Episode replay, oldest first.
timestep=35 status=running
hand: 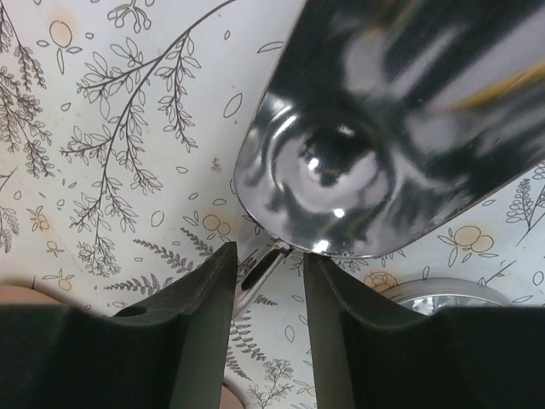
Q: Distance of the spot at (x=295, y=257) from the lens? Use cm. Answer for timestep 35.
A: 15.5
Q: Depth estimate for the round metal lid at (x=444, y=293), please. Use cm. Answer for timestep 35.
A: 14.1
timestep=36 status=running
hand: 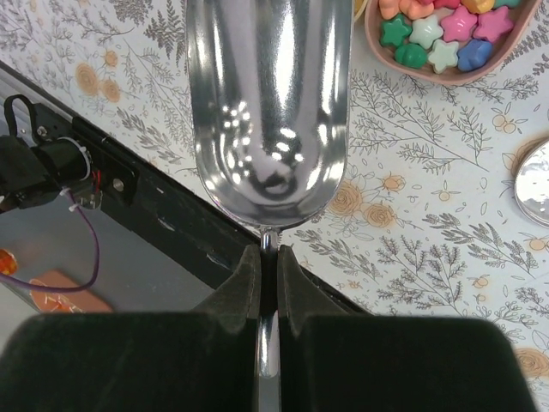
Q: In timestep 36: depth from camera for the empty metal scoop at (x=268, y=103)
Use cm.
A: 11.1
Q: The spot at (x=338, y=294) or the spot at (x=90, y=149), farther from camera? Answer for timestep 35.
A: spot at (x=90, y=149)
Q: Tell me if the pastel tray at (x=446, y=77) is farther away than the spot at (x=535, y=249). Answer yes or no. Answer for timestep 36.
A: no
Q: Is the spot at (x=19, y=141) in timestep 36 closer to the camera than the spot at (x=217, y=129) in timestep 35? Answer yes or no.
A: no
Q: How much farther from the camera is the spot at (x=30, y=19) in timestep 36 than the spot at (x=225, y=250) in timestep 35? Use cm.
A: 29.9
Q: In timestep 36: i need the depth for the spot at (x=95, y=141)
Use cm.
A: 47.1
